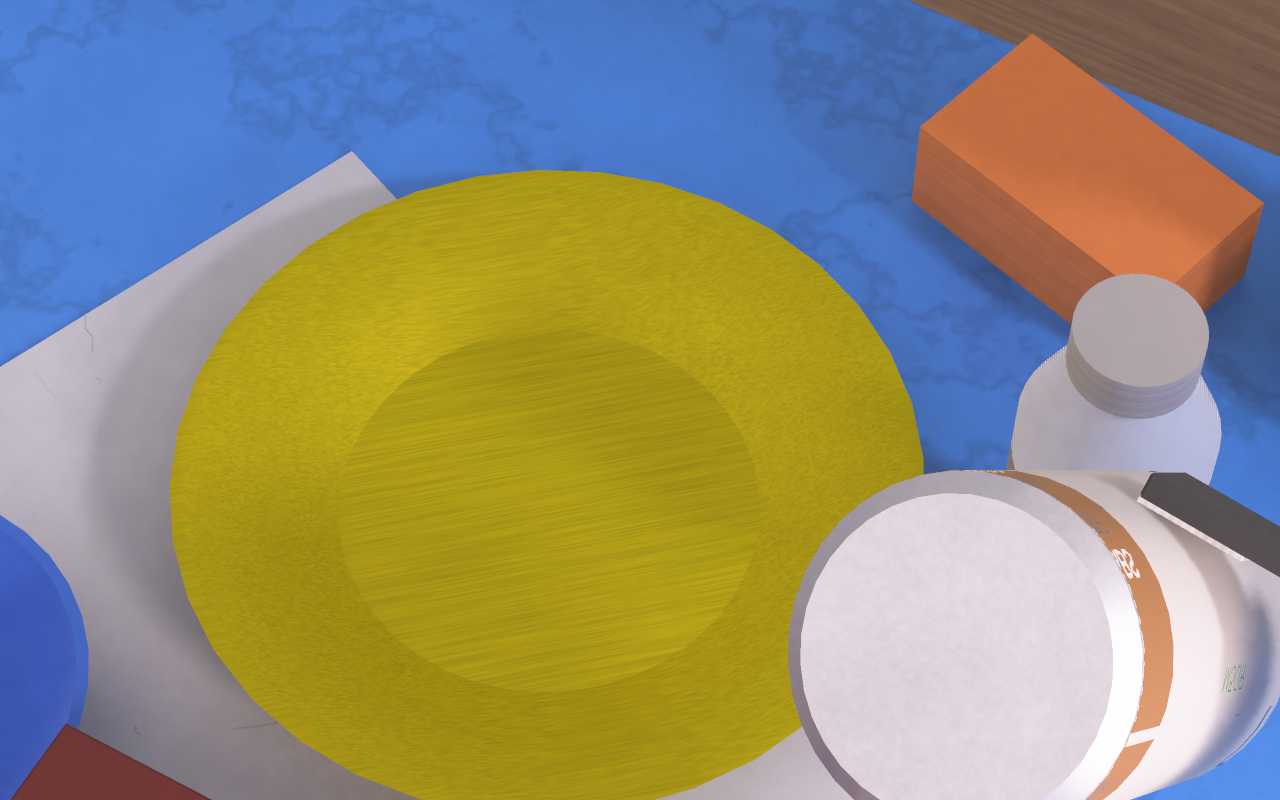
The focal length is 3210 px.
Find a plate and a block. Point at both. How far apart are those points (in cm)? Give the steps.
Plate: at (531, 485), depth ≈ 82.6 cm
Block: at (1077, 186), depth ≈ 84.1 cm
Difference across the image ≈ 16.3 cm
Depth difference = 84.1 - 82.6 = 1.5 cm
Total distance = sqrt(difference across the image^2 + depth difference^2) = sqrt(16.3^2 + 1.5^2) = 16.4 cm
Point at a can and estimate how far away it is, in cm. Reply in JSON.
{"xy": [1027, 642], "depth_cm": 55.9}
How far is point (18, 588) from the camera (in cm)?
79.2
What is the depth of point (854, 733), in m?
0.572
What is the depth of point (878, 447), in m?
0.817
